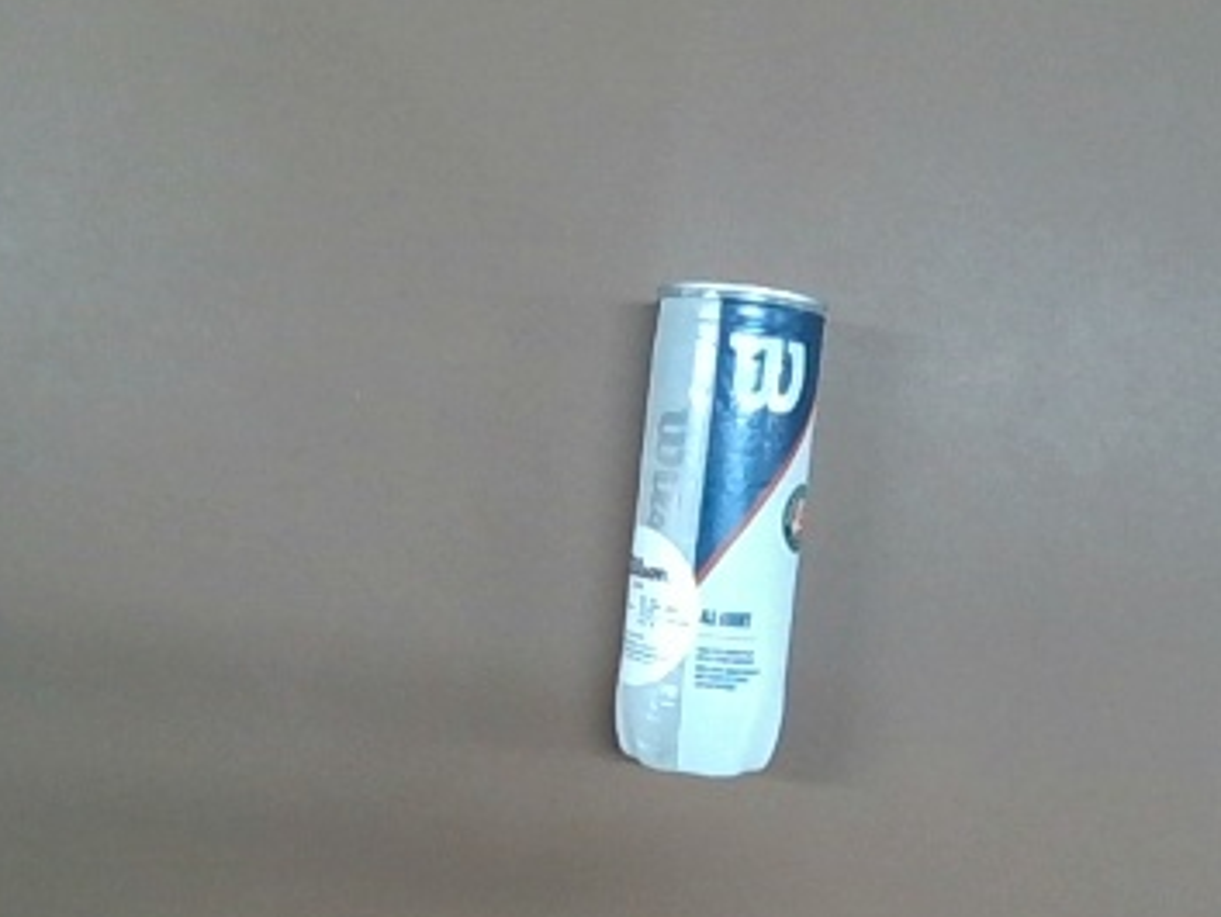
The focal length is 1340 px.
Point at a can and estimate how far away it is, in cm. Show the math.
Pixel: (724, 465)
Opposite edges: (692, 773), (744, 285)
Apparent size = sqrt((744 - 692)^2 + (773 - 285)^2) = 491 px
Physical size ≈ 20.8 cm
Distance = focal length * physical size / apparent size = 1340 * 20.8 / 491 = 56.8 cm
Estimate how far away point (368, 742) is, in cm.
65.5
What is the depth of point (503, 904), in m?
0.663
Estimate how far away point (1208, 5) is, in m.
0.600
